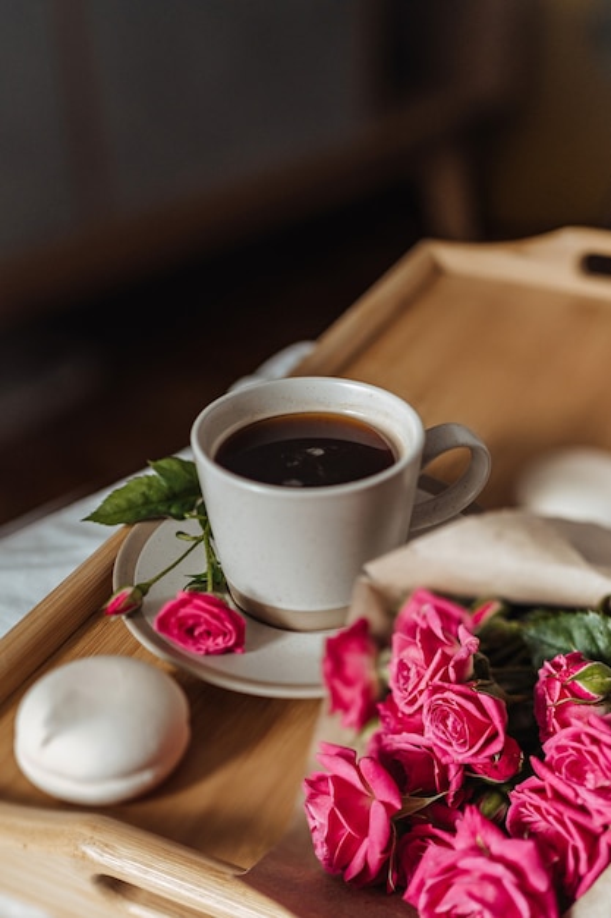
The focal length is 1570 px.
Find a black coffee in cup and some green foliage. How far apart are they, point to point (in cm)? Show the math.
Black coffee in cup: pixel (306, 450), depth ~ 59.7 cm
Green foliage: pixel (153, 494), depth ~ 64.3 cm
Difference across the image ~ 6.5 cm
Depth difference = 64.3 - 59.7 = 4.6 cm
Straight-line distance = sqrt(difference across the image**2 + depth difference**2) = sqrt(6.5**2 + 4.6**2) = 8.0 cm
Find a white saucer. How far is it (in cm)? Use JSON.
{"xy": [230, 672], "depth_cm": 60.5}
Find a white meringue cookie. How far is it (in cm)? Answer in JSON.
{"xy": [101, 729], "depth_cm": 54.8}
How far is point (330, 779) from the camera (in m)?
0.534
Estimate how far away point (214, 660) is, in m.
0.609
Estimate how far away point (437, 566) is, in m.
0.501
